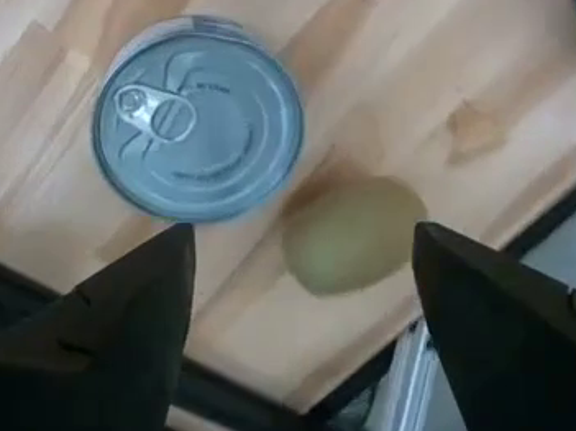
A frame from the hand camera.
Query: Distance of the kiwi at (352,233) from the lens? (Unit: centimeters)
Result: 25 centimeters
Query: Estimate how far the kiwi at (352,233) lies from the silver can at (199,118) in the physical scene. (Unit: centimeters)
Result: 9 centimeters
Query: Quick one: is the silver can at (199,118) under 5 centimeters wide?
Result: no
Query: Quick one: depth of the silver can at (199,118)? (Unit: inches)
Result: 8 inches
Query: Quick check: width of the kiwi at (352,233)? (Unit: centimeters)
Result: 5 centimeters
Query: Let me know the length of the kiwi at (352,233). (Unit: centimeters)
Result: 7 centimeters
